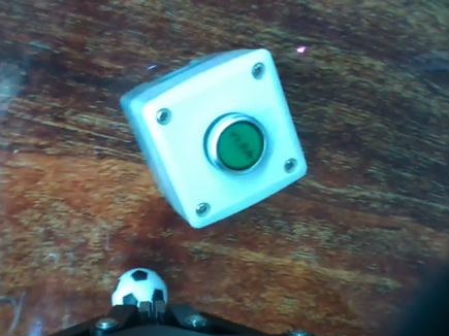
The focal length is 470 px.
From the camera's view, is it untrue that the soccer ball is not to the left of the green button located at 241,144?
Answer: Yes
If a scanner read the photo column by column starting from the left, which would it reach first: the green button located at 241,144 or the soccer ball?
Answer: The soccer ball
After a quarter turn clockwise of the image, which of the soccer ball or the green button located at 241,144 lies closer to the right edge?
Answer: The green button
